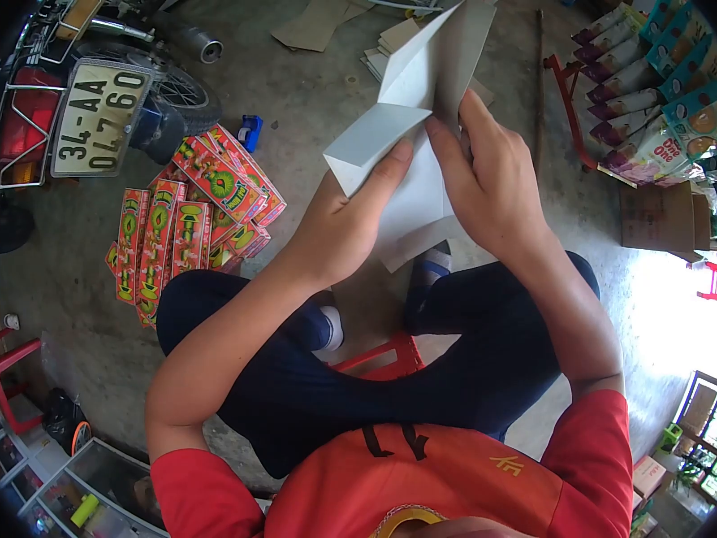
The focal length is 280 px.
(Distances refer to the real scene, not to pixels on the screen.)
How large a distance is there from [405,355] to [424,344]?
17.3 centimetres

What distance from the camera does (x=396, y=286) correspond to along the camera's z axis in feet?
2.504

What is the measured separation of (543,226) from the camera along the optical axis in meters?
0.174

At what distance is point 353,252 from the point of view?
0.181m

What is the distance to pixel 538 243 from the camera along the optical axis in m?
0.173

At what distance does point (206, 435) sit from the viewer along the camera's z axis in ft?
2.467

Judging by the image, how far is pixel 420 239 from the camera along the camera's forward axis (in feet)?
1.291

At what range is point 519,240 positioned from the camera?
0.574 ft

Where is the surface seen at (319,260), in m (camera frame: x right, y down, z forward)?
(-0.026, -0.006, 0.185)

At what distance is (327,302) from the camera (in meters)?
0.672

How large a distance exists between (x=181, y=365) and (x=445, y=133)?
0.292 meters

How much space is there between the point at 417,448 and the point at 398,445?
0.025 m

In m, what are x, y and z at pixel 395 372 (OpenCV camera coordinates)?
(0.079, 0.223, 0.564)

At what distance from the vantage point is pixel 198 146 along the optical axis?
515mm

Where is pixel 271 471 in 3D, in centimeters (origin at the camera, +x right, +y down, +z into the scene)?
(-13.6, 31.2, 32.7)

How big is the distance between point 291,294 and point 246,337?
55 mm
